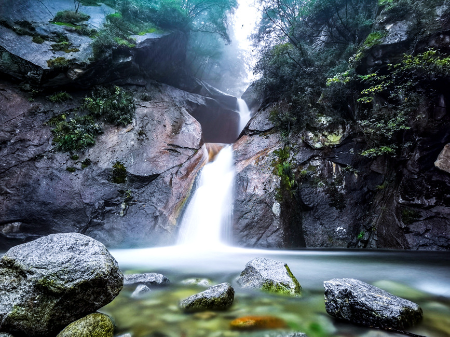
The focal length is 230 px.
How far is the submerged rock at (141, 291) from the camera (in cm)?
312.7
